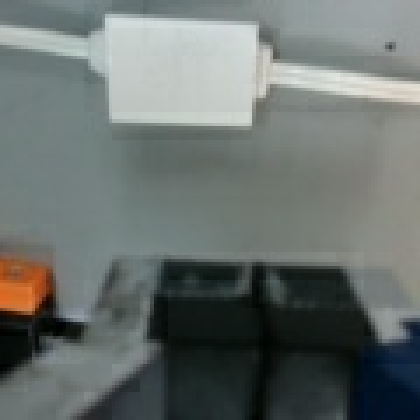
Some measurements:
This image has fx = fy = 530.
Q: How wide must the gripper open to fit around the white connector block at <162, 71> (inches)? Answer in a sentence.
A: The white connector block at <162, 71> measures 1 in across.
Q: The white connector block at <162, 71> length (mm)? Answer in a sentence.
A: The object referred to as the white connector block at <162, 71> is roughly 45 mm long.
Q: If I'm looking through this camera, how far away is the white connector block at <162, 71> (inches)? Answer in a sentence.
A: In camera coordinates, the white connector block at <162, 71> has a depth of 6 in.
